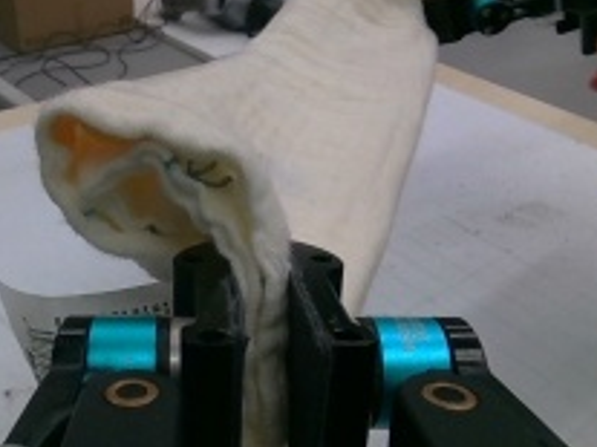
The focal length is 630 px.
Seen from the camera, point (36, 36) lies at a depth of 227.4 centimetres.
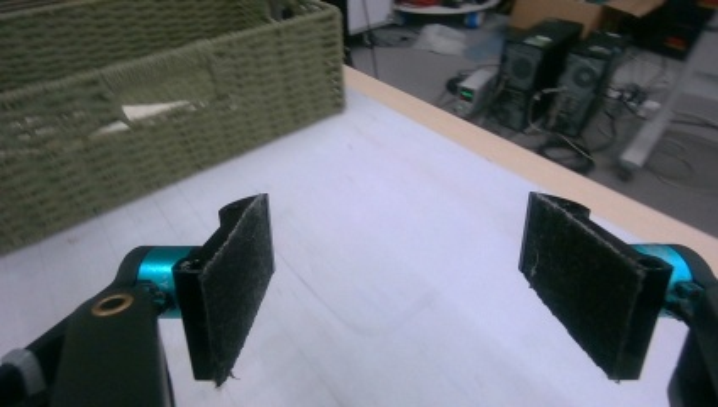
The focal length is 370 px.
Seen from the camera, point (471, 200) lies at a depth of 34.0 centimetres.
